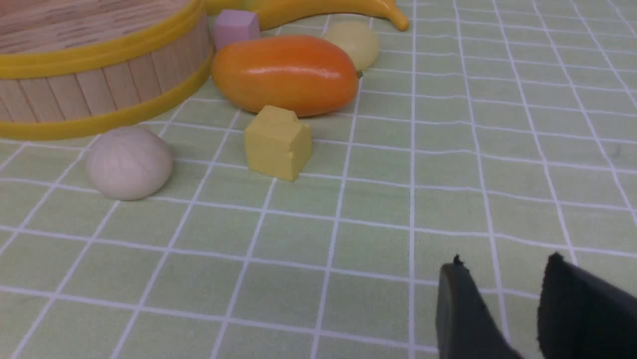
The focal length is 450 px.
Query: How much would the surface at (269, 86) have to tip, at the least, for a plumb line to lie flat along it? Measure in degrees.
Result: 19
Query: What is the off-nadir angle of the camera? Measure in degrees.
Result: 47
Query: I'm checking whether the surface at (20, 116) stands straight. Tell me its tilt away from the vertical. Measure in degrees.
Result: 1
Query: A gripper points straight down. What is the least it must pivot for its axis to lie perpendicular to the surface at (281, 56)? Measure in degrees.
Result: 23
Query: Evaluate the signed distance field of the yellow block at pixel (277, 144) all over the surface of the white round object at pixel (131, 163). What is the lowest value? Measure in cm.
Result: 4.8
